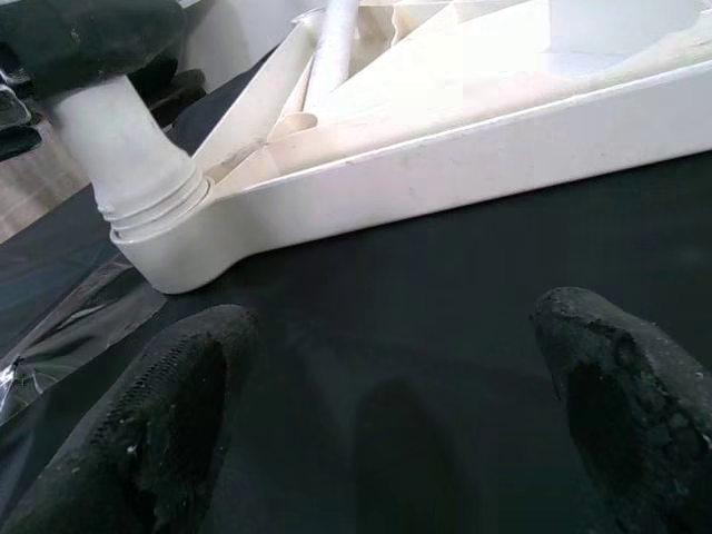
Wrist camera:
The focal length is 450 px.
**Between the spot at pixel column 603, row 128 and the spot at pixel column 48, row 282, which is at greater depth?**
The spot at pixel column 48, row 282

